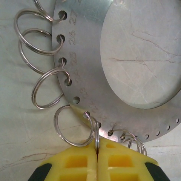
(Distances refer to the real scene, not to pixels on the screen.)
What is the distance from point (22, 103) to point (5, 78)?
0.55 inches

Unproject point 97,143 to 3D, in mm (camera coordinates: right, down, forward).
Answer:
(4, 29, 81)

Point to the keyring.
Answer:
[59, 43]

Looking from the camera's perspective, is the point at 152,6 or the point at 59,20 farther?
the point at 152,6

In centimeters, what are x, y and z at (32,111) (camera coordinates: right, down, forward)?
(-3.1, 1.1, 7.9)

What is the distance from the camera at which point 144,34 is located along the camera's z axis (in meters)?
0.100

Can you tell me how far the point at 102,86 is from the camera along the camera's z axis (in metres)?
0.092

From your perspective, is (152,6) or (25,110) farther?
(152,6)

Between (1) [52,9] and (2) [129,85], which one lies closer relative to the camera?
(1) [52,9]

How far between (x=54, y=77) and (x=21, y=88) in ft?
0.057

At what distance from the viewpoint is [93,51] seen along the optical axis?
87mm

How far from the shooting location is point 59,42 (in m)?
0.079

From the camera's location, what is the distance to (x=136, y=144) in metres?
0.110

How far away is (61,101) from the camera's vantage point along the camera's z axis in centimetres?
8.5

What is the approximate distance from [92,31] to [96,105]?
44 millimetres

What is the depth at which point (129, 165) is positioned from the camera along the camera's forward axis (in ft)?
0.223

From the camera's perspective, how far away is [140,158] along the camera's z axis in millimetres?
66

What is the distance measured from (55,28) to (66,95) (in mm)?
36
